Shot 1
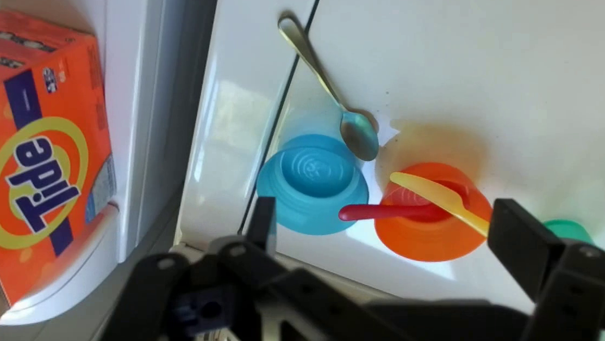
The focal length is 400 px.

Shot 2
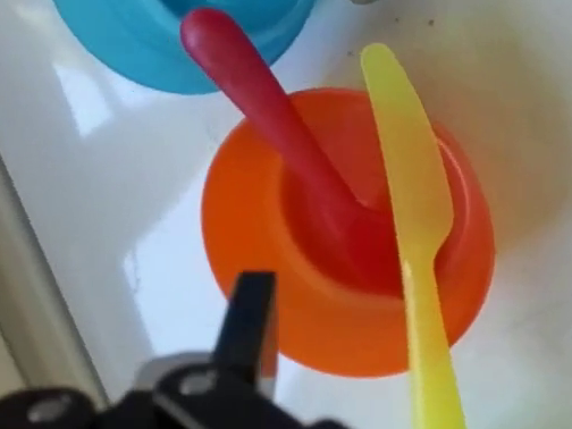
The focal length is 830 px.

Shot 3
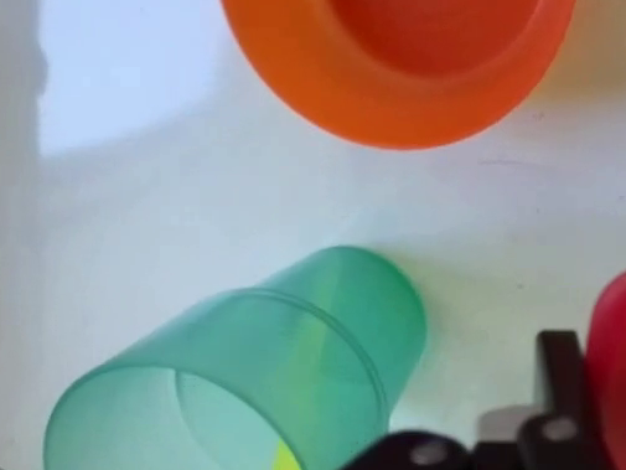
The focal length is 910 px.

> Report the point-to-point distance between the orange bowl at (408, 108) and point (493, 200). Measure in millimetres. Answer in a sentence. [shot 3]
Taking depth into account, the orange bowl at (408, 108) and point (493, 200) are 50 mm apart.
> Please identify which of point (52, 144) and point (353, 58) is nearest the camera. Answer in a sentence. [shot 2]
In the comparison between point (52, 144) and point (353, 58), the closer to the camera is point (353, 58).
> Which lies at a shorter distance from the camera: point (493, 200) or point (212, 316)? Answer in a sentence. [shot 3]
Of point (493, 200) and point (212, 316), the one in front from the camera's view is point (212, 316).
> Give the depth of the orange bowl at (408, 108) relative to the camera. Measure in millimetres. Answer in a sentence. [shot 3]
From the lens, the orange bowl at (408, 108) is about 320 mm away.
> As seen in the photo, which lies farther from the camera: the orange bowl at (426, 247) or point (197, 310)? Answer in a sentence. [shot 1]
Comparing the orange bowl at (426, 247) with point (197, 310), the object at greater depth is the orange bowl at (426, 247).
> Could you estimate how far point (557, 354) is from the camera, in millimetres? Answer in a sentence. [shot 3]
The depth of point (557, 354) is 149 mm.
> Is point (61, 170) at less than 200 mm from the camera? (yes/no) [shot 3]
no
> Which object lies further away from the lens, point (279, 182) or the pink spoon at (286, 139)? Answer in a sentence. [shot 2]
Looking at point (279, 182) and the pink spoon at (286, 139), the one further back is point (279, 182).
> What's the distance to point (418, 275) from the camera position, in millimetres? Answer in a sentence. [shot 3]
The distance from the camera to point (418, 275) is 362 mm.
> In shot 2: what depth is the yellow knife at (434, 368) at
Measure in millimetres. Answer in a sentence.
The camera sees the yellow knife at (434, 368) at a depth of 311 mm.
